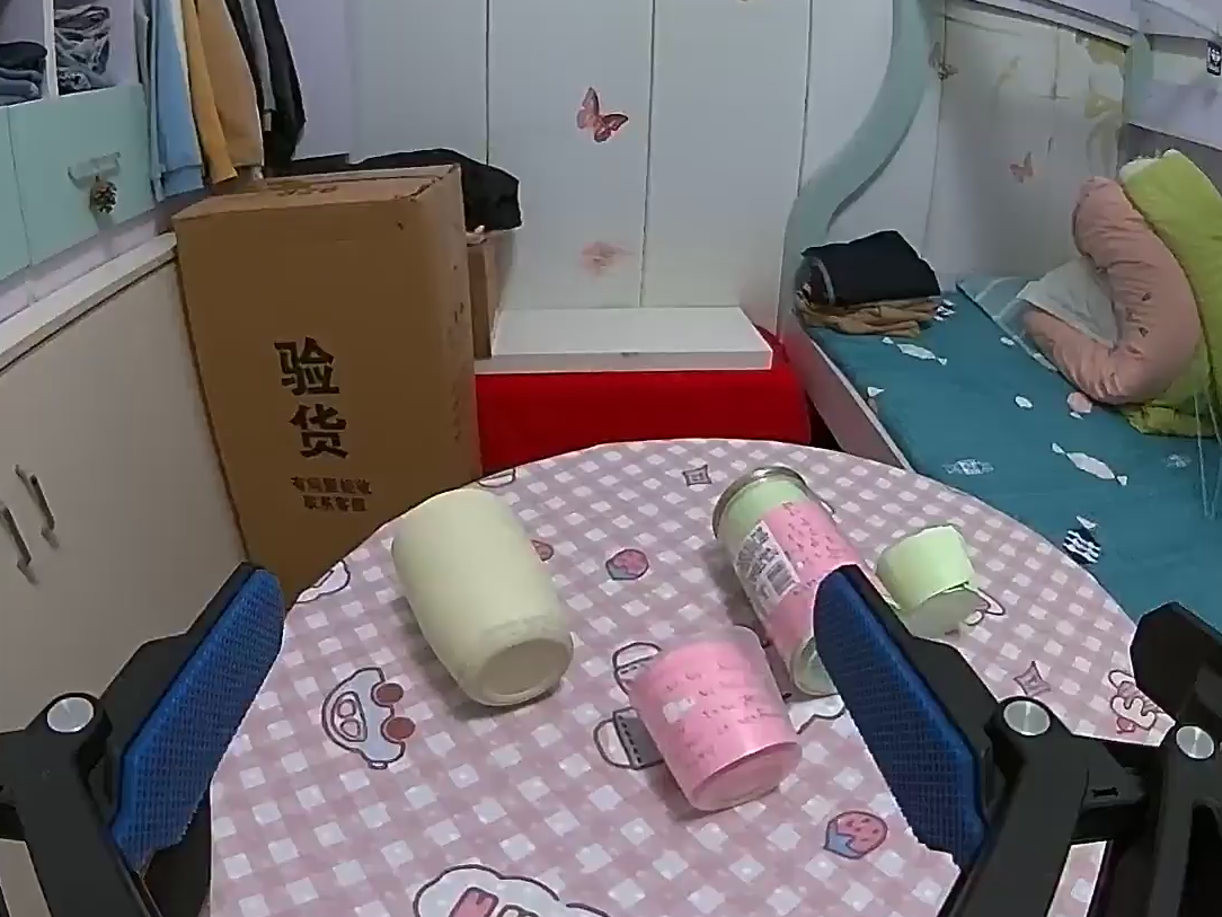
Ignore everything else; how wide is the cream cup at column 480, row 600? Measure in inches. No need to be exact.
3
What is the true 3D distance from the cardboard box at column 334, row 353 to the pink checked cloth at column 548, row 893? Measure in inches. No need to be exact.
37
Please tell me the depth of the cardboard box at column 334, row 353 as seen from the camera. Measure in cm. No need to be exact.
107
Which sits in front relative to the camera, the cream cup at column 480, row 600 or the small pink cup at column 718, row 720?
small pink cup
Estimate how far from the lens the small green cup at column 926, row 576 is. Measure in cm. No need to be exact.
34
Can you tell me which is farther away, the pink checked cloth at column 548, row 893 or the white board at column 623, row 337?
white board
